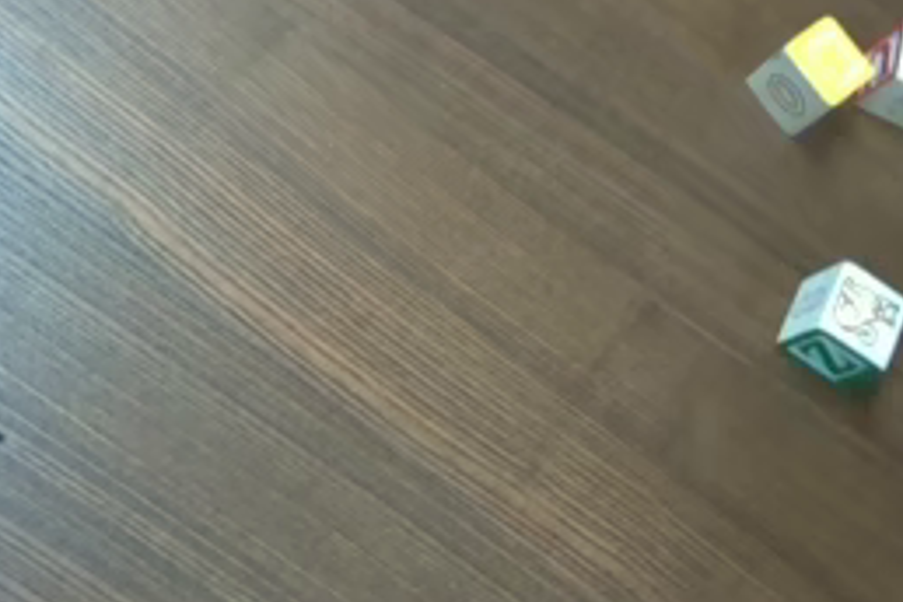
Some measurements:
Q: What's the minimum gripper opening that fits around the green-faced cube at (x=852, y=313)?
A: About 3.7 cm
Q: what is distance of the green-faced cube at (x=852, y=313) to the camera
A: About 40.5 cm
